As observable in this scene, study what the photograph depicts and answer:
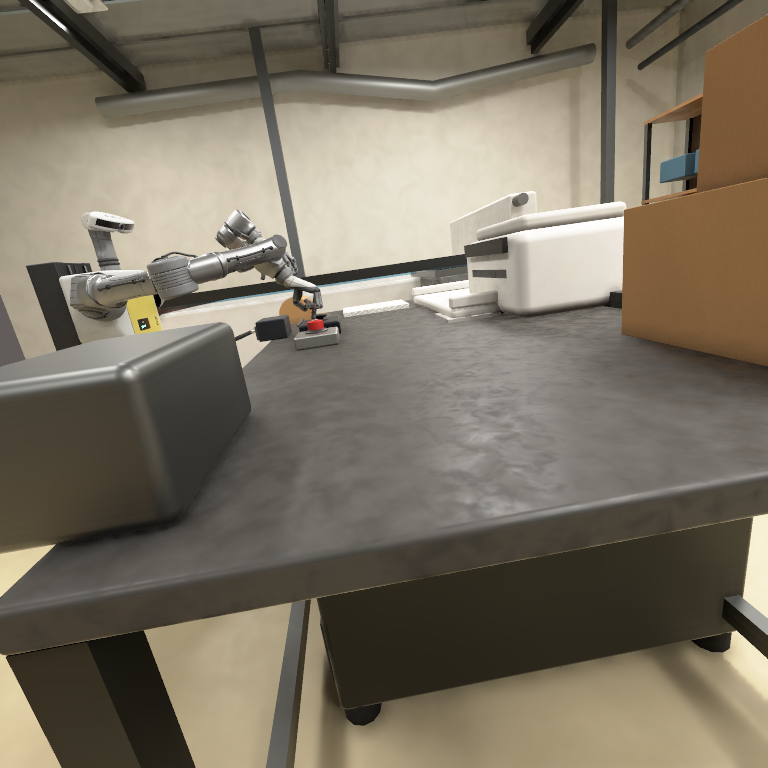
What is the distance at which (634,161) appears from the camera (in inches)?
286.51

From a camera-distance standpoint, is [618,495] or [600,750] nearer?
[618,495]

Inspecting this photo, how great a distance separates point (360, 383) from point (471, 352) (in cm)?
30.9

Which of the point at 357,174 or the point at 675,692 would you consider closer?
the point at 675,692

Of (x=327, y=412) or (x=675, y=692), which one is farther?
(x=675, y=692)

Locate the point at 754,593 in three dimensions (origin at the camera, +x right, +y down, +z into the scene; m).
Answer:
(1.108, 0.626, 1.224)

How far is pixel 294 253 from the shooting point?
6238 millimetres

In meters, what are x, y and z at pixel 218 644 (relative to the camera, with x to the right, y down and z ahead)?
(-0.531, 0.836, 1.314)

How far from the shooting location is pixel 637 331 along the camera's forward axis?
0.923m

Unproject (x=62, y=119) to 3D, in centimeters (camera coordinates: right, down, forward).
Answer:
(-496.6, -408.6, 632.3)

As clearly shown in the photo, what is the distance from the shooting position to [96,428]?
1.284ft

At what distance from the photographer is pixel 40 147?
6392 mm

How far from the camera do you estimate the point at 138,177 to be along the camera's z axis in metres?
6.624

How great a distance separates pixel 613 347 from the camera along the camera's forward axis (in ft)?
2.880

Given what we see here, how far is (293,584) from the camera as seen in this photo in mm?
364

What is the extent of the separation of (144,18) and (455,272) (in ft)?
18.643

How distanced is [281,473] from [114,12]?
23.689 ft

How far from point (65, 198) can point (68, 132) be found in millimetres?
978

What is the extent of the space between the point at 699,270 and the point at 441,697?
3.758 feet

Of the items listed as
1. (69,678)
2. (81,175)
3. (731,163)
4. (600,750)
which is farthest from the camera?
(81,175)

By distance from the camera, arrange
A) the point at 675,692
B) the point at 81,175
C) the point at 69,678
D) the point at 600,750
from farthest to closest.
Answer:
1. the point at 81,175
2. the point at 675,692
3. the point at 600,750
4. the point at 69,678

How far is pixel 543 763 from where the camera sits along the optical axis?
89.5 centimetres

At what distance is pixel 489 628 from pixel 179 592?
85.5cm
